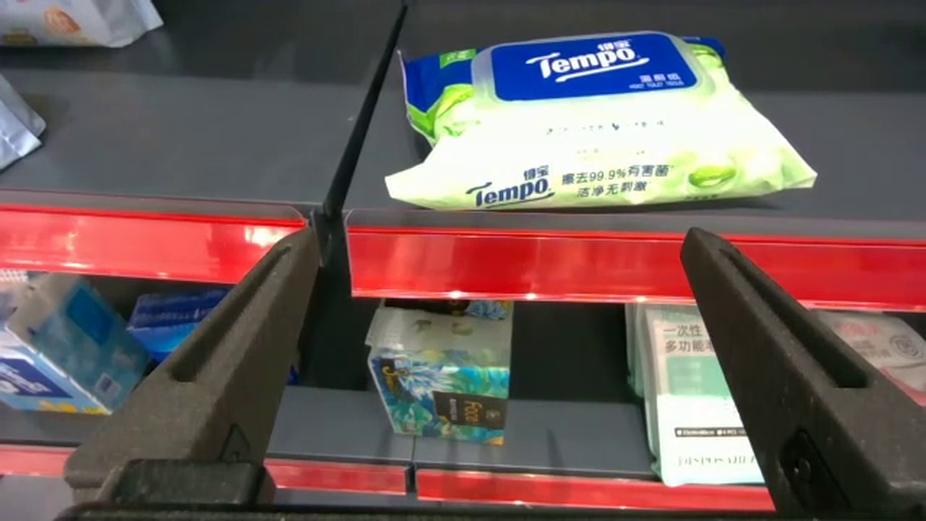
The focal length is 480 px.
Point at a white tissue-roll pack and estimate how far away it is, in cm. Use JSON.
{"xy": [23, 132], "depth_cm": 28.7}
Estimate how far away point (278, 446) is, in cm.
57.7
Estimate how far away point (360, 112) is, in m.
0.312
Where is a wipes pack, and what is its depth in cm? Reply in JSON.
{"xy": [602, 120], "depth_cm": 22.9}
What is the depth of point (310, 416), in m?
0.597
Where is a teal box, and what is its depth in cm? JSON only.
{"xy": [439, 353], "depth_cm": 44.6}
